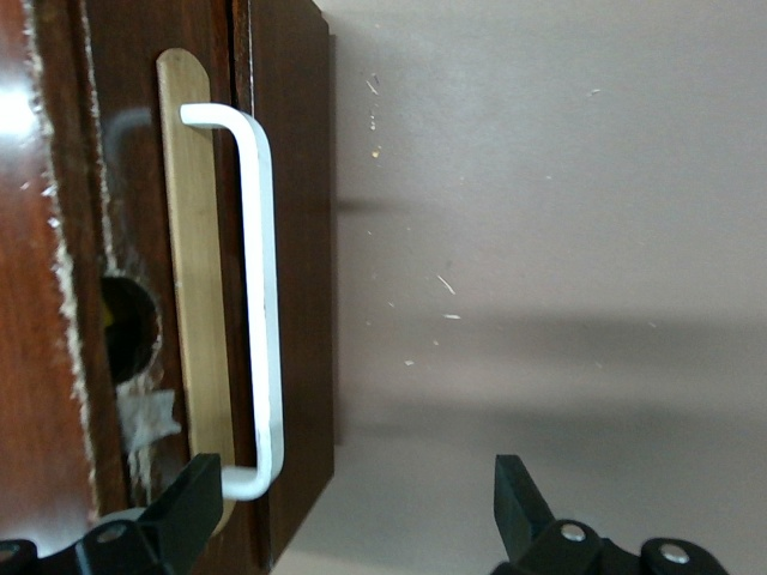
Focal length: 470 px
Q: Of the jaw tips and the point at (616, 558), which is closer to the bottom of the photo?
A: the point at (616, 558)
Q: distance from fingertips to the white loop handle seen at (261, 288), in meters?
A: 0.078 meters
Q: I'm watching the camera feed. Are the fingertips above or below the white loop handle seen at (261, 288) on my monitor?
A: below
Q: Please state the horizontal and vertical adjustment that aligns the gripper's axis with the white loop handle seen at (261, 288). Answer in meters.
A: 0.039 meters left, 0.062 meters up
